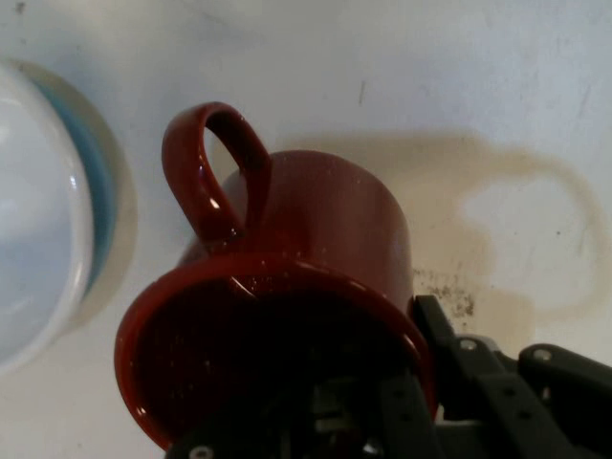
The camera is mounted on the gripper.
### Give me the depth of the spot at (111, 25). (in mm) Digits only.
283

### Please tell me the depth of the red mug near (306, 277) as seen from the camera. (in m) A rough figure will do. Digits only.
0.13

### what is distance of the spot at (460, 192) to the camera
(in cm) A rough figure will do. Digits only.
26

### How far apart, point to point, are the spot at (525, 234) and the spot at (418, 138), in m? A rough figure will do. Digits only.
0.06

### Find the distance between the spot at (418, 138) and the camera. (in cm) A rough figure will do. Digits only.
26

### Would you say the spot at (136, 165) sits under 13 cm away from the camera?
No.

